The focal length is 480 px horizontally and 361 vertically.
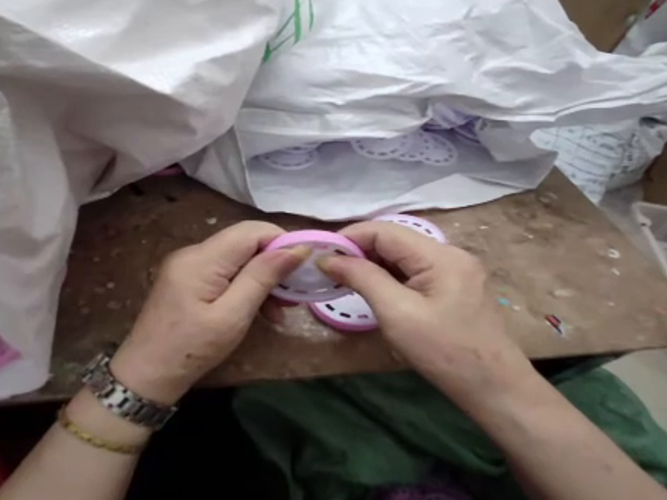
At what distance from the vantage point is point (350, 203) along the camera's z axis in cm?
41.9

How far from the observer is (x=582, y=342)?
37.4cm

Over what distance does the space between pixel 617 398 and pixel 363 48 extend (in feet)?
2.157

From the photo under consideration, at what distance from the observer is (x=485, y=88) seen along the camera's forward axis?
1.235ft

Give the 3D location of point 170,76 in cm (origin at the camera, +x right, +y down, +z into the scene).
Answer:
(-7.8, -10.9, 20.7)

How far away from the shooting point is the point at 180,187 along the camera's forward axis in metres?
0.412

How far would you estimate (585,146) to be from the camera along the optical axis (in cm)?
109.0

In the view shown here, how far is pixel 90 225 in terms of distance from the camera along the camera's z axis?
0.372 m

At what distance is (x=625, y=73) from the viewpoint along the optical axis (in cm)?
36.8

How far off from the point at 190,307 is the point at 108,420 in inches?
3.08

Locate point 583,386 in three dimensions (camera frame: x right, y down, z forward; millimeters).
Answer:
(327, 229, 737)

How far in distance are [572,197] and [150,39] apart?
429 millimetres

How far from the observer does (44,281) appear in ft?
0.766

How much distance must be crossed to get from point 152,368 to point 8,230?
11.1 centimetres

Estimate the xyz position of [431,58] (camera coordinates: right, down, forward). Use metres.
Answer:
(0.078, -0.199, 0.355)

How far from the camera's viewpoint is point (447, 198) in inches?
17.43
